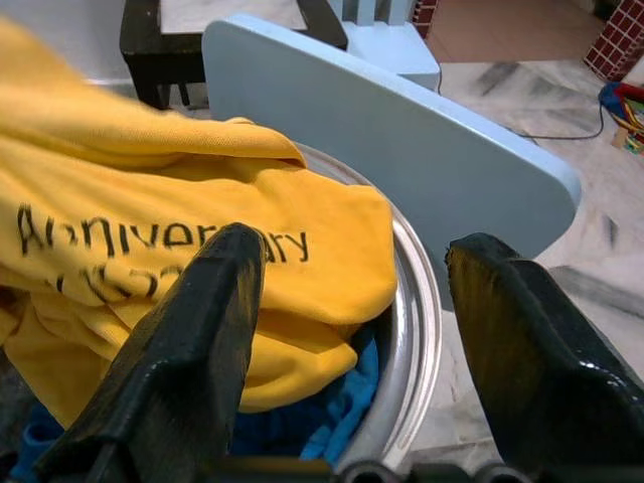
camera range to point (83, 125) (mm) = 189
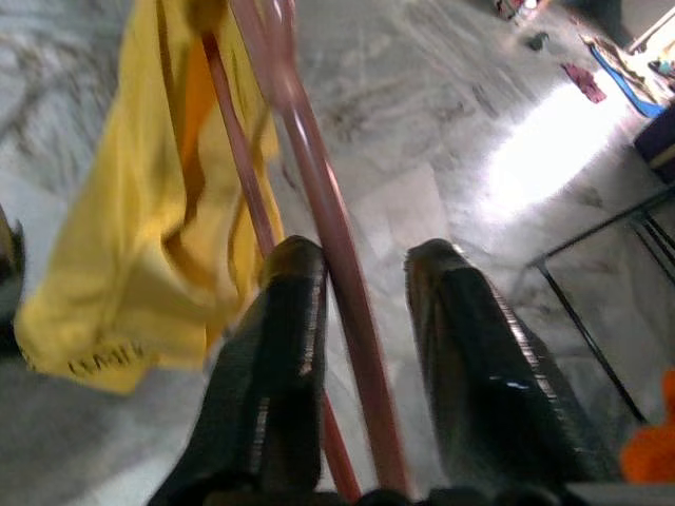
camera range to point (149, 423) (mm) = 709
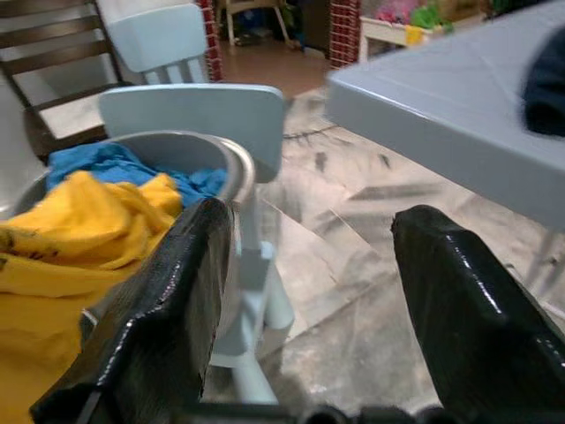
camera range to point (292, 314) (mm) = 976
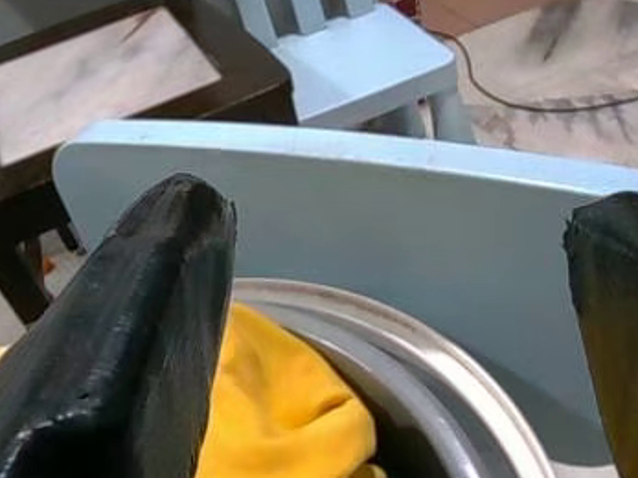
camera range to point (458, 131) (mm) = 1125
